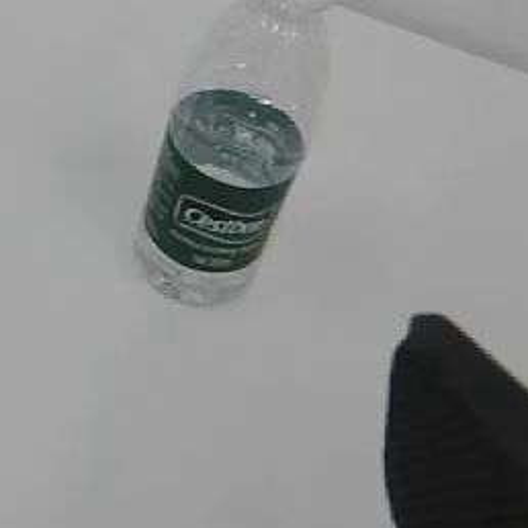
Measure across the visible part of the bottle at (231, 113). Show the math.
True size ≈ 5.4 cm
Endpoints: (179, 95), (308, 141)
Size in pixels = √((308 − 179)² + (141 − 95)²) = 137 px
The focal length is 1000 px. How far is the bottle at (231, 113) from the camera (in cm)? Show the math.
Depth = focal length × true size / size in pixels = 1000 × 5.4 / 137 = 39.4 cm
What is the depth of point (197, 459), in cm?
39.3
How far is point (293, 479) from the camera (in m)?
0.40
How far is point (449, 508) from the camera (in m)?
0.10
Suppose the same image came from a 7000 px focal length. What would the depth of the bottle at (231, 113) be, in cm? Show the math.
Depth = focal length × true size / size in pixels = 7000 × 5.4 / 137 = 275.9 cm
